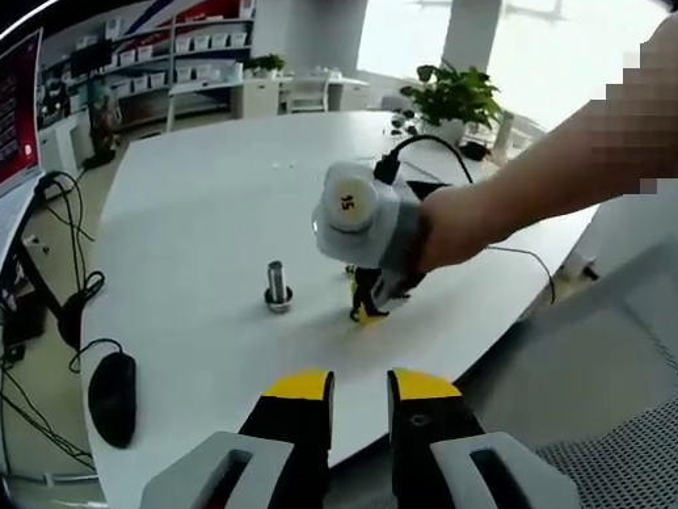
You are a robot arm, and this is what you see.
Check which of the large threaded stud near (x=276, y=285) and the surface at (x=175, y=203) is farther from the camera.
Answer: The farther one is the surface at (x=175, y=203).
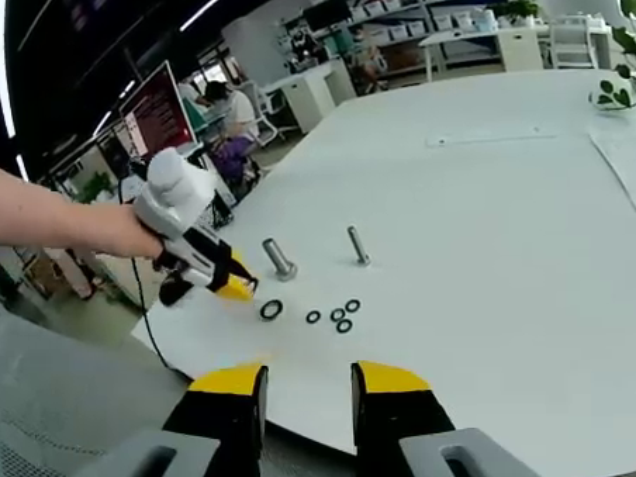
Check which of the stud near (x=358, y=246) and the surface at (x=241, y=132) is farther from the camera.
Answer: The farther one is the surface at (x=241, y=132).
